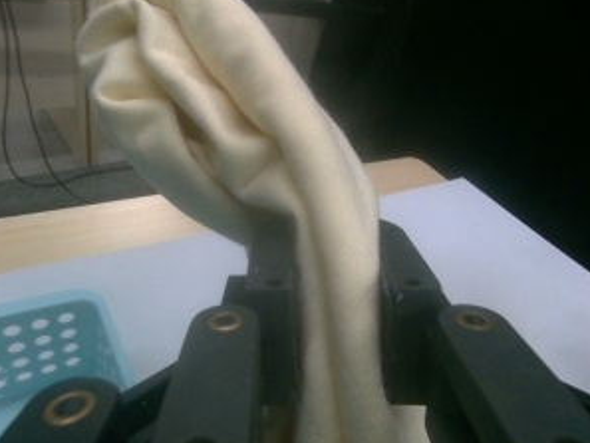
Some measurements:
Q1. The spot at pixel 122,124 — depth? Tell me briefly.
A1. The depth of the spot at pixel 122,124 is 9.9 cm.

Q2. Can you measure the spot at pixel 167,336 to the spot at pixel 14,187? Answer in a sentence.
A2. The direct distance between the spot at pixel 167,336 and the spot at pixel 14,187 works out to 127.8 cm.

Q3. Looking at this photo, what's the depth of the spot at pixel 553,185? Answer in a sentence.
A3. Looking through the camera, the spot at pixel 553,185 is about 108.0 cm away.

